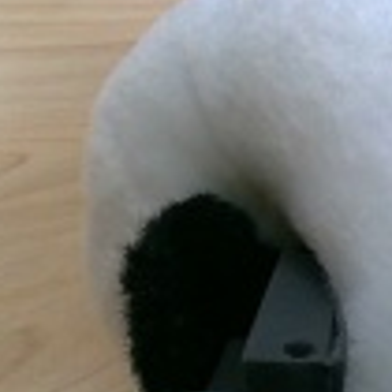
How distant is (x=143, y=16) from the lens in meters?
0.341

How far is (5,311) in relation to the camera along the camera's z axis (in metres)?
0.226

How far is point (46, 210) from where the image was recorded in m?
0.254

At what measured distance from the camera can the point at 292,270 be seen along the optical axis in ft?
0.312

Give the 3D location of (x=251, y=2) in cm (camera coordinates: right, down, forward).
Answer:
(0.7, -2.2, 9.6)

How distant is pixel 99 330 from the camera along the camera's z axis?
22.8cm

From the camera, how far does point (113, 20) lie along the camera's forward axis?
1.097 feet

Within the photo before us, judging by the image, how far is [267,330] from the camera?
0.275ft

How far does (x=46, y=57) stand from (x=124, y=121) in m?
0.201

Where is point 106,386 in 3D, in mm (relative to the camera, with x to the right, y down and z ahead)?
(-22, 49, 216)

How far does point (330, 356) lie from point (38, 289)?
0.536ft

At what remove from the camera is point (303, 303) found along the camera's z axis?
0.288ft

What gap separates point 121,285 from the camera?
0.403 ft

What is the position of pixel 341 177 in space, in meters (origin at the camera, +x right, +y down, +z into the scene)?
(0.015, -0.002, 0.086)

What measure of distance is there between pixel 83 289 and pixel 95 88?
89 millimetres
